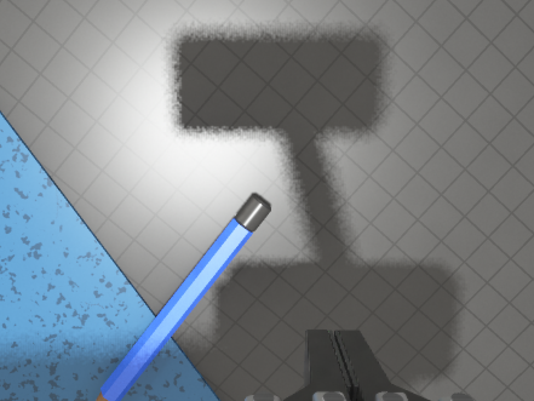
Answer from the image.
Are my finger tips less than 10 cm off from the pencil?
yes

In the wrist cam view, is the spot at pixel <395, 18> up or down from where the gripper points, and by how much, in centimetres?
up 9.4 cm

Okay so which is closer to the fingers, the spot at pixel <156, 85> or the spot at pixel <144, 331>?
the spot at pixel <144, 331>

